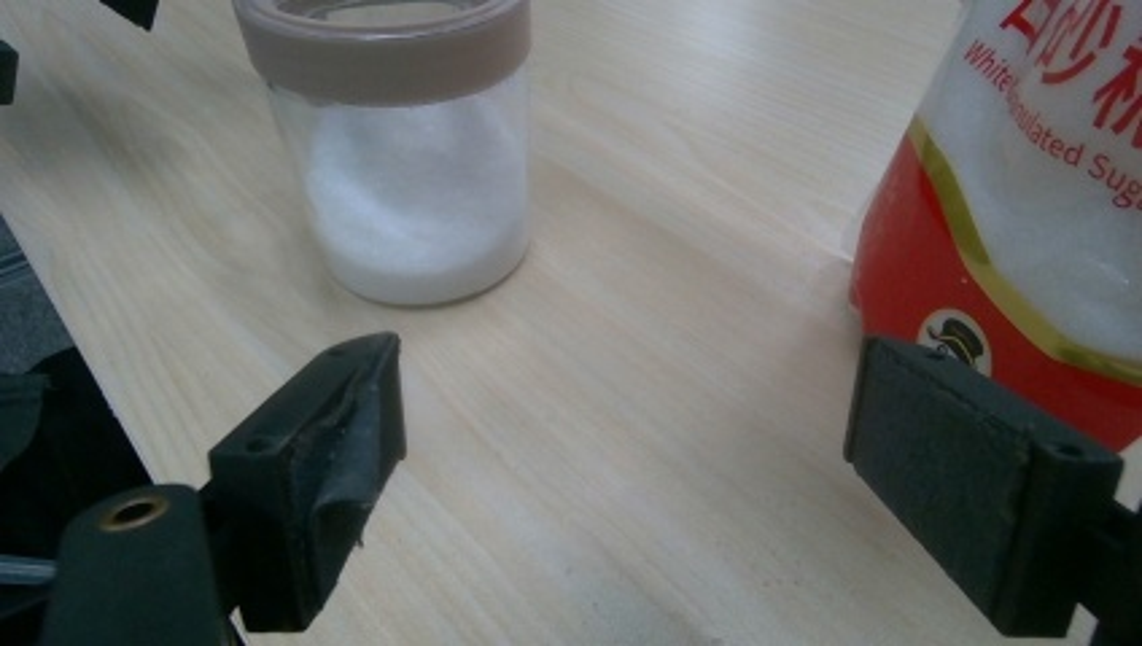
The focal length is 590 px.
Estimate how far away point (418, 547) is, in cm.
14.7
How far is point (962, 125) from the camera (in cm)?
15.9
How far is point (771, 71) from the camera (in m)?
0.341
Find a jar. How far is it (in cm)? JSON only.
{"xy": [394, 74], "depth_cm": 14.1}
